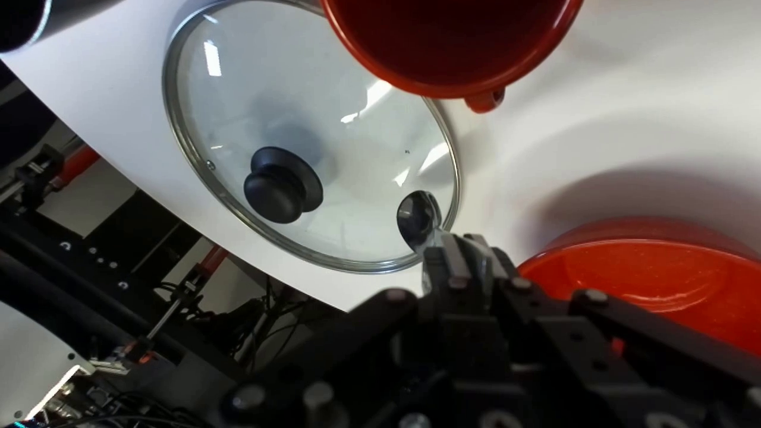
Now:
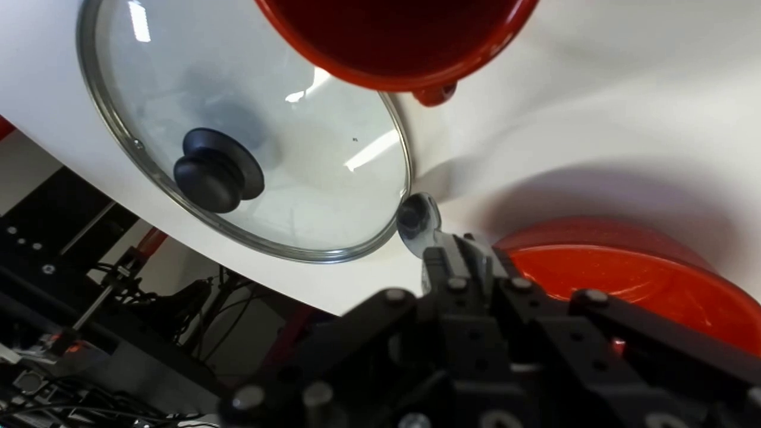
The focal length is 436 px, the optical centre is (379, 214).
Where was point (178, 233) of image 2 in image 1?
[239, 250]
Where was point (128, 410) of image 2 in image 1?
[188, 423]
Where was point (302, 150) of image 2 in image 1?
[357, 164]
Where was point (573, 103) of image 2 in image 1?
[615, 107]
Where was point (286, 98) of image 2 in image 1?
[342, 120]
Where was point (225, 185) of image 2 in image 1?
[290, 197]
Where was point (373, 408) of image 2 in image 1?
on the gripper
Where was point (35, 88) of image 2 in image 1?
[121, 121]
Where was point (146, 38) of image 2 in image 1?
[218, 73]
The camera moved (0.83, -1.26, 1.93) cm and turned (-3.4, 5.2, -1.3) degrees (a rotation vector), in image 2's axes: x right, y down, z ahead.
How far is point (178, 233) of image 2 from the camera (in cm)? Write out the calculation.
Same point in image 1: (239, 250)
Lens distortion: small
Without the rotation = (239, 250) rotated by (3.4, -5.2, 1.3) degrees = (194, 221)
Disparity in x = 194 - 178 = 16 px
Pixels from centre = 194 - 379 = -185 px
Depth = (focal length * move right - pixels from centre * move ahead) / disparity = (436 * 0.83 - (-185) * 1.93) / 16 = (361.88 - (-357.05)) / 16 = 718.93 / 16 = 44.9 cm
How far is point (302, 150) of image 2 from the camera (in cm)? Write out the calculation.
Same point in image 1: (357, 164)
Lens distortion: small
Without the rotation = (357, 164) rotated by (3.4, -5.2, 1.3) degrees = (318, 136)
Disparity in x = 318 - 302 = 16 px
Pixels from centre = 318 - 379 = -61 px
Depth = (focal length * move right - pixels from centre * move ahead) / disparity = (436 * 0.83 - (-61) * 1.93) / 16 = (361.88 - (-117.73)) / 16 = 479.61 / 16 = 30.0 cm
